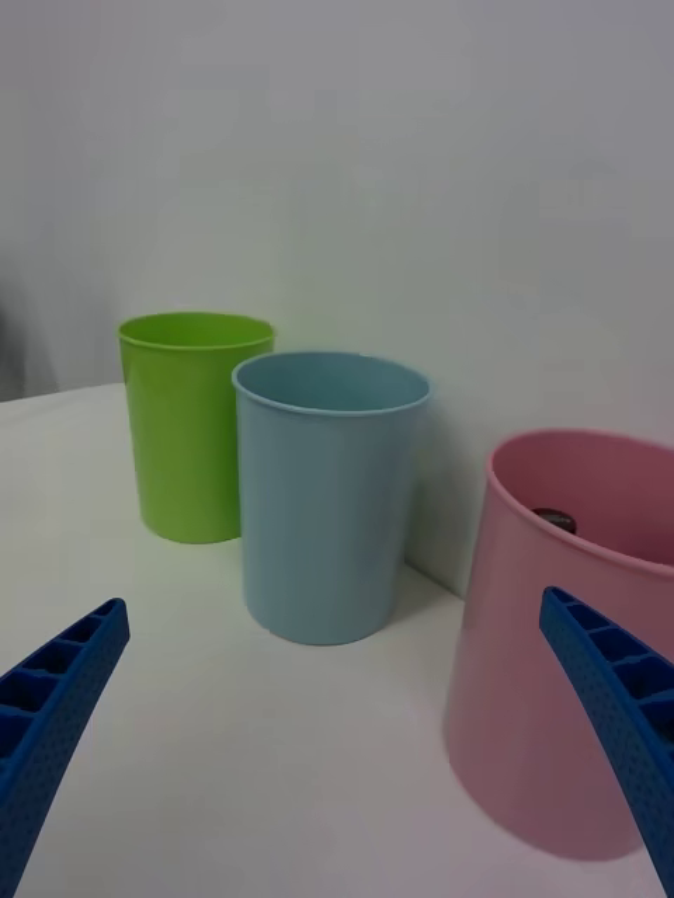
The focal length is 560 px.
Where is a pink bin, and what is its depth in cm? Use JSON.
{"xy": [511, 724], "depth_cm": 32.0}
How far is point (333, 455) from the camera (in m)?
0.399
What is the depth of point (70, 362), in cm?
130.7
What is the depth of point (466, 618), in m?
0.358
